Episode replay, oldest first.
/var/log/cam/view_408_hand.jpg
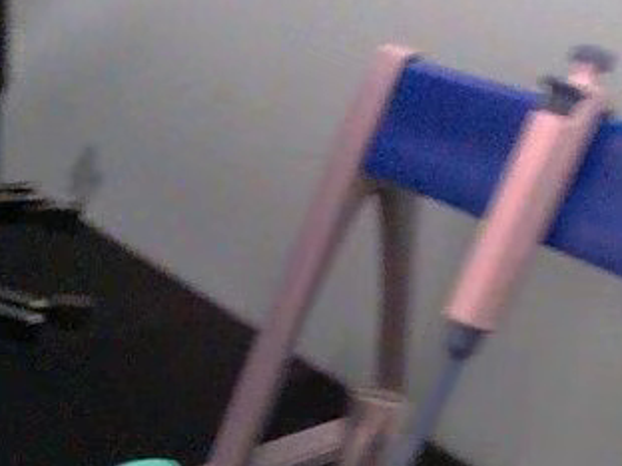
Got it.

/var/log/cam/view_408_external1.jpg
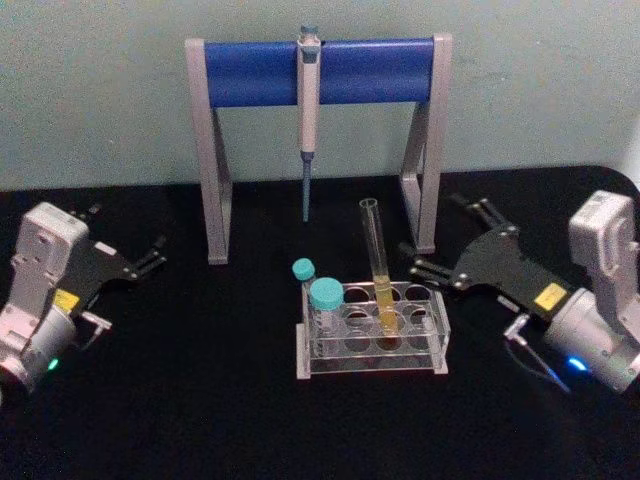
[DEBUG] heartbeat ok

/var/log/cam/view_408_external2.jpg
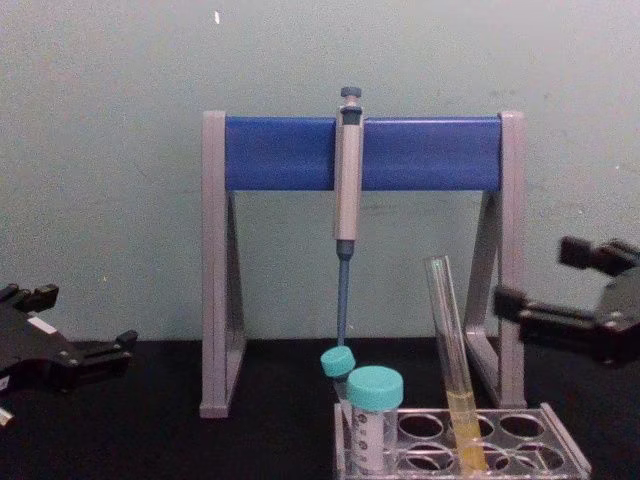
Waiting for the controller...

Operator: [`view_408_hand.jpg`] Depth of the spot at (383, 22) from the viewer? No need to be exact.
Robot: 584 millimetres
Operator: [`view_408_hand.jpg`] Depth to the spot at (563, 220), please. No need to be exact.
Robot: 356 millimetres
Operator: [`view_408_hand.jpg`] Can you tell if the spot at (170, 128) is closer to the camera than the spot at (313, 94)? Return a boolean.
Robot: False
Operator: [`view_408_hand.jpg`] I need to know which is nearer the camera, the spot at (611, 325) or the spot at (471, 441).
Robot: The spot at (611, 325)
